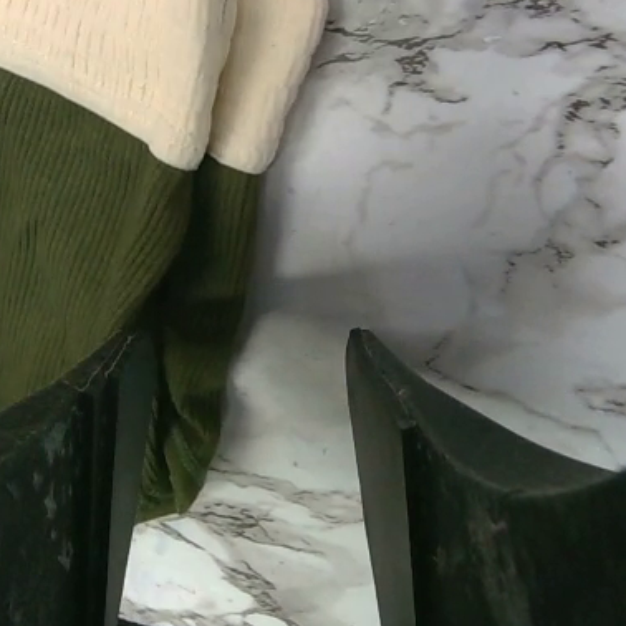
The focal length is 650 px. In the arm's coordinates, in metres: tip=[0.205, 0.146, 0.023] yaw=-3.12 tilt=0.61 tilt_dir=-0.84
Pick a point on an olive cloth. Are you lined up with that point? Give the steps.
Olive cloth: at (43, 98)
Where the gripper would land if it went straight down: (274, 319)
Gap right in the picture ≈ -0.051 m
Gap up in the picture ≈ 0.053 m
Picture right, in the arm's axes = (cos(yaw), sin(yaw)) = (cos(-3.12), sin(-3.12)) = (-1.000, -0.022)
Picture up, in the arm's axes = (-sin(yaw), cos(yaw)) = (0.022, -1.000)
Move = gap right × picture right + gap up × picture up = -0.051 × (-1.000, -0.022) + 0.053 × (0.022, -1.000) = (0.052, -0.052) m
Target = tip + move = (0.205, 0.146) + (0.052, -0.052) = (0.257, 0.094) m
Distance to move = √(0.052² + (-0.052)²) = 0.074 m
Lined up (within 0.02 m)? 0.074 ≥ 0.02, so no
